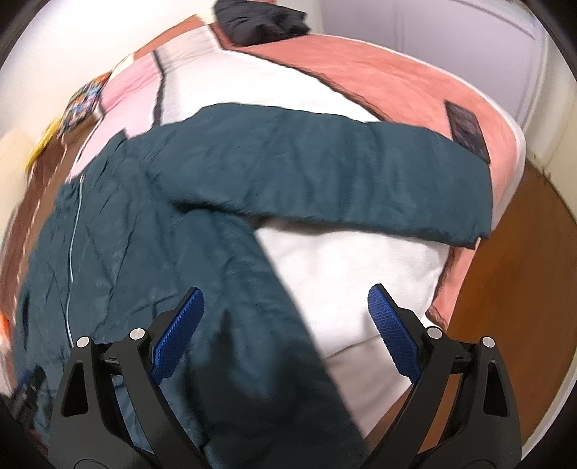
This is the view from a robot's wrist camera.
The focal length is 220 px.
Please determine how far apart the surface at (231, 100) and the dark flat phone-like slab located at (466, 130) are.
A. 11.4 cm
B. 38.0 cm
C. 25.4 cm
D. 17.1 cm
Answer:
B
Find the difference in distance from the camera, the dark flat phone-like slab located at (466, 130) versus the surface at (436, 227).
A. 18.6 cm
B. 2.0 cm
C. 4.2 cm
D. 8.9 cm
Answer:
D
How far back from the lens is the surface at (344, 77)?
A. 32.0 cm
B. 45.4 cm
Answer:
A
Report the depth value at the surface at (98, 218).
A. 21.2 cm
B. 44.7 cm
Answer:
A
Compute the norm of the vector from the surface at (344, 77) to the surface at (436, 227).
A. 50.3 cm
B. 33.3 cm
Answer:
B
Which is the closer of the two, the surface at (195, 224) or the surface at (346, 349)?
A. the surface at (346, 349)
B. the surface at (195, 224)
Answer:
A
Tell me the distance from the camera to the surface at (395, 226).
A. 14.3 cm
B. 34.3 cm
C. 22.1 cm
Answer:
A
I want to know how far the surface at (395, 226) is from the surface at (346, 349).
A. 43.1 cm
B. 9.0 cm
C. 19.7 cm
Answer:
B
